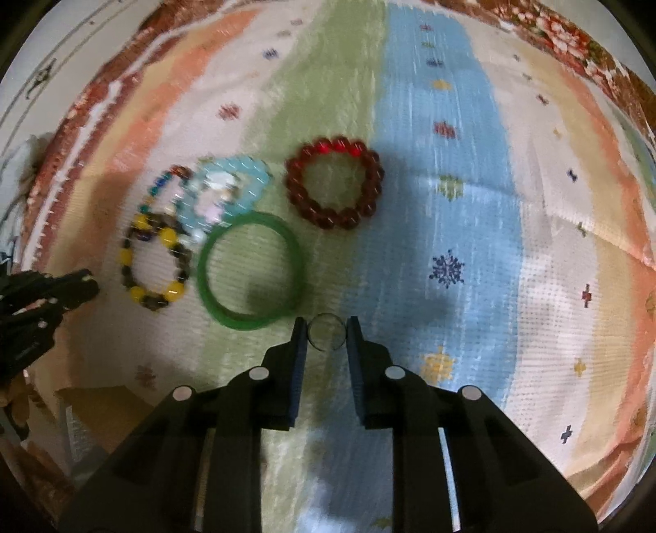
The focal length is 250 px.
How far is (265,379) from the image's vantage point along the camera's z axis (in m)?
0.075

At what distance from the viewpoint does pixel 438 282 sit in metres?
0.141

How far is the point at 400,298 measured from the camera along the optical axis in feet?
0.466

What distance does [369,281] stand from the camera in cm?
14.6

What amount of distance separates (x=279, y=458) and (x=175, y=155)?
0.258 meters

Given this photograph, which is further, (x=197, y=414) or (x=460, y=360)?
(x=460, y=360)

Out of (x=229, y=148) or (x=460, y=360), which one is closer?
(x=460, y=360)

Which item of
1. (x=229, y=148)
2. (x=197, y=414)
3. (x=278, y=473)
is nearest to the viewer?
(x=197, y=414)

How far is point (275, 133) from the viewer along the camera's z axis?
18.0 cm

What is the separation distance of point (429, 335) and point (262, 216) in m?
0.129

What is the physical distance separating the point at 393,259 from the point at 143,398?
212 millimetres

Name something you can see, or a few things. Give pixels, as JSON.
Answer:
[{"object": "bangle", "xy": [250, 271]}, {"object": "silver ring", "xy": [327, 333]}]

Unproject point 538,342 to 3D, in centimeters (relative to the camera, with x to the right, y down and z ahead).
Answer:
(14.5, 5.3, 12.2)

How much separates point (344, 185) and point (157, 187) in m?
0.165

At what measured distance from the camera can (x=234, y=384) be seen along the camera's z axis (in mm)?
72

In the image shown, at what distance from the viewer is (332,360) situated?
0.137m

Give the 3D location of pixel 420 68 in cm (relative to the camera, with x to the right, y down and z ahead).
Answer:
(9.6, -20.5, 18.9)

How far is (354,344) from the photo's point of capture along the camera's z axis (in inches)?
3.94
